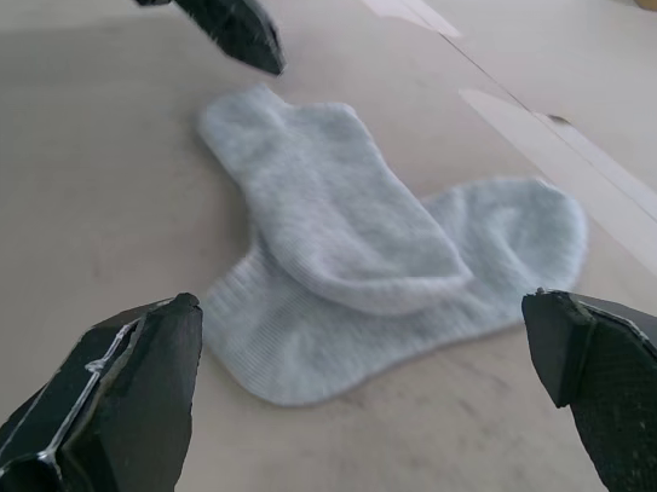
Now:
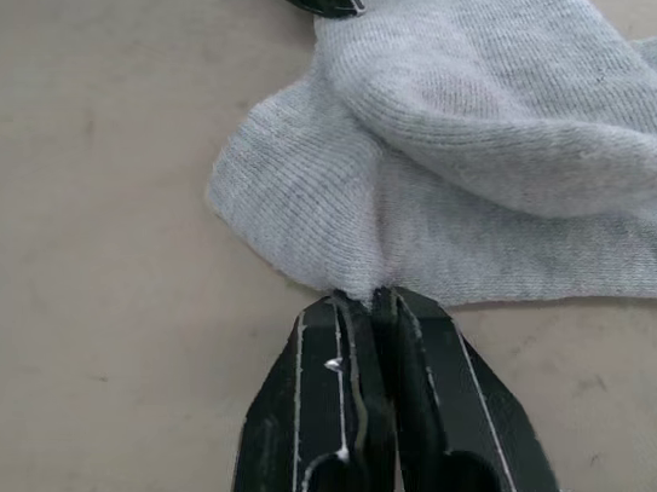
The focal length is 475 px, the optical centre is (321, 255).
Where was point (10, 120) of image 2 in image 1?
[42, 267]
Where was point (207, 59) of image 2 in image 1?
[178, 219]
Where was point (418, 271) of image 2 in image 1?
[330, 341]
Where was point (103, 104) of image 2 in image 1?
[110, 252]
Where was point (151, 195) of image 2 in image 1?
hidden
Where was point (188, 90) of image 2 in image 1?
[169, 240]
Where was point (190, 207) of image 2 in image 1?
hidden
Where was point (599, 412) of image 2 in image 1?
[432, 403]
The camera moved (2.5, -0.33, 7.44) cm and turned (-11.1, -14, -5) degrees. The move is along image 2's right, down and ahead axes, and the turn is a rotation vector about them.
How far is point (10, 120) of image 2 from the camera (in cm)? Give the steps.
In image 1: (42, 267)
Lens distortion: small
Corrected for the turn = (42, 267) rotated by (11.1, 14, 5) degrees = (182, 160)
Shift in x = 182 − 10 = 172 px
Pixels from centre = 182 − 321 = -139 px
Depth = (focal length × move right − pixels from centre × move ahead) ÷ shift = (475 × 2.5 − (-139) × 7.44) ÷ 172 = (1187.5 − (-1034.16)) ÷ 172 = 2221.66 ÷ 172 = 12.9 cm
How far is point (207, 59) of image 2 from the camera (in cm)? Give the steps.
In image 1: (178, 219)
Lens distortion: small
Corrected for the turn = (178, 219) rotated by (11.1, 14, 5) degrees = (303, 120)
Shift in x = 303 − 207 = 96 px
Pixels from centre = 303 − 321 = -18 px
Depth = (focal length × move right − pixels from centre × move ahead) ÷ shift = (475 × 2.5 − (-18) × 7.44) ÷ 96 = (1187.5 − (-133.92)) ÷ 96 = 1321.42 ÷ 96 = 13.8 cm
